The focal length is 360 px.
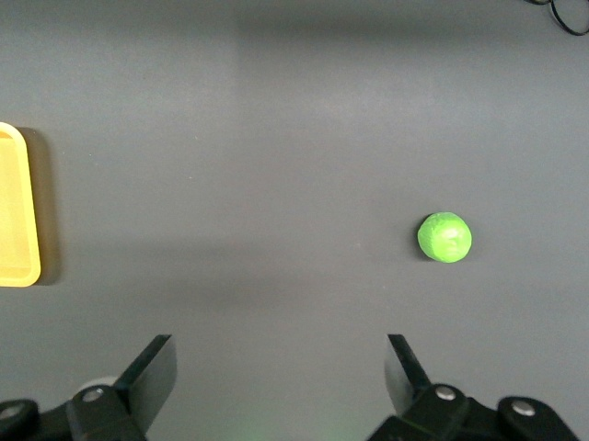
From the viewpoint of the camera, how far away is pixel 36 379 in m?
0.648

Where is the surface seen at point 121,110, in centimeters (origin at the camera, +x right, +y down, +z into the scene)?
(-27.1, -17.3, 54.9)

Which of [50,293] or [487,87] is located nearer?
[487,87]

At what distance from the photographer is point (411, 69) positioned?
0.527 metres

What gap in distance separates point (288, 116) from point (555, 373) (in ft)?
2.096

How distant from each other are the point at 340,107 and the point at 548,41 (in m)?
0.315

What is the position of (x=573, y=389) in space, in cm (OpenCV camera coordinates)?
(49.0, 29.6, 62.5)

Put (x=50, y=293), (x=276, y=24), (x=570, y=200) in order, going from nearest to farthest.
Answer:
(x=276, y=24), (x=570, y=200), (x=50, y=293)

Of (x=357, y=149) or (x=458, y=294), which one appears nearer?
(x=357, y=149)

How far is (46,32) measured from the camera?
1.735 ft

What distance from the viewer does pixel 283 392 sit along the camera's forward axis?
2.101ft

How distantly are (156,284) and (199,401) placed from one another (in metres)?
0.234

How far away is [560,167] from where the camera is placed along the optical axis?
21.65 inches

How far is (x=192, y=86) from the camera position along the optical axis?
53.9 centimetres

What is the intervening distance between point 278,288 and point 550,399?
527 mm

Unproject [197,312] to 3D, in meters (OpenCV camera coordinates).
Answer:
(-0.172, 0.157, 0.613)

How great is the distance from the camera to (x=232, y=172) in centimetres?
56.4

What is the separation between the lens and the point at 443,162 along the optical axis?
553mm

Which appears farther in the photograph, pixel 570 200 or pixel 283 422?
pixel 283 422

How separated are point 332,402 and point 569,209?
0.515 metres

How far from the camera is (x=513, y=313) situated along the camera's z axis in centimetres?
60.0

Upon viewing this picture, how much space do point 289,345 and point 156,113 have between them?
44.2 cm

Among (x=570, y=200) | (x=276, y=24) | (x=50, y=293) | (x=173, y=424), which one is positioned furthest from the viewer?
(x=173, y=424)
